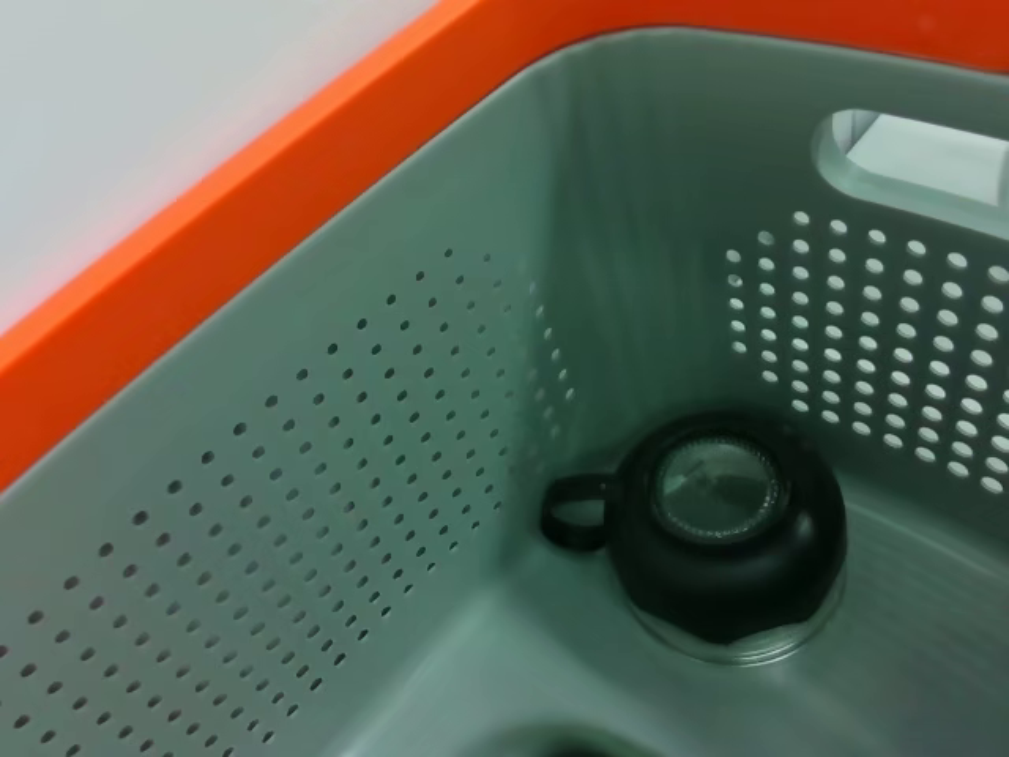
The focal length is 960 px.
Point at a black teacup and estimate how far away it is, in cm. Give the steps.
Pixel: (727, 527)
Edge pixels: (634, 450), (824, 620)
Apparent span = √((824 − 634)² + (620 − 450)²) = 255 px
True span ≈ 7.7 cm
Distance = focal length × true span / apparent span = 960 × 7.7 / 255 = 29.0 cm
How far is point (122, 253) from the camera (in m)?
0.20
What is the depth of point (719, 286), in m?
0.29
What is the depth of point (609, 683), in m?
0.31
